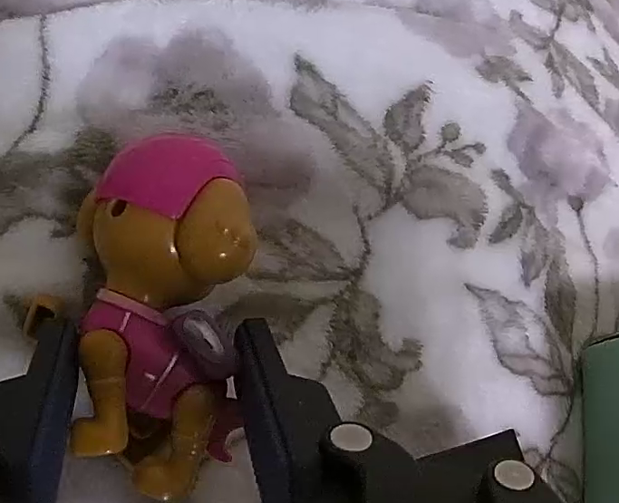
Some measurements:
Distance of pixel (572, 25) from the lens? 26.6cm
Need the farther of pixel (168, 466) and pixel (53, 85) from the camera. Pixel (53, 85)
Find which of pixel (536, 210) and pixel (134, 249) lies farther from the camera. Pixel (536, 210)
Any idea how far pixel (297, 440) is from pixel (53, 85)? 11.9cm
Which is closest to the camera between pixel (297, 440) and pixel (584, 449)? Pixel (297, 440)
need distance pixel (584, 449) to pixel (536, 210) 9.2cm
